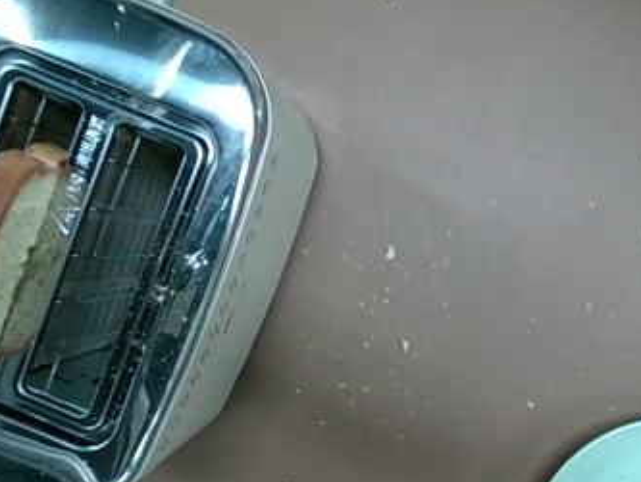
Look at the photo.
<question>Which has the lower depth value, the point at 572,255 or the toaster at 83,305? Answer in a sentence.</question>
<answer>Between the point at 572,255 and the toaster at 83,305, the one closer to the camera is the toaster at 83,305.</answer>
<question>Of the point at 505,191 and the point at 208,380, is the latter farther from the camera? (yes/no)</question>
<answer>no</answer>
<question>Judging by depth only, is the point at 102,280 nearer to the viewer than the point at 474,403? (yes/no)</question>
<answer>yes</answer>
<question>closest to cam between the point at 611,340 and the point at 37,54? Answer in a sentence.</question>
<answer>In the depth comparison of the point at 611,340 and the point at 37,54, the closer one is the point at 37,54.</answer>
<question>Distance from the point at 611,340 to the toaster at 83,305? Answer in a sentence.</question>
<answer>Going straight from the toaster at 83,305 to the point at 611,340 covers 344 millimeters.</answer>
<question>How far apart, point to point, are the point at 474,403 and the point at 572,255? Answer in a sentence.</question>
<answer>Between the point at 474,403 and the point at 572,255, the distance is 125 millimeters.</answer>
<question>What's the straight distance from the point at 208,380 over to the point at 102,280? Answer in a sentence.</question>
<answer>The real-world distance between the point at 208,380 and the point at 102,280 is approximately 82 millimeters.</answer>
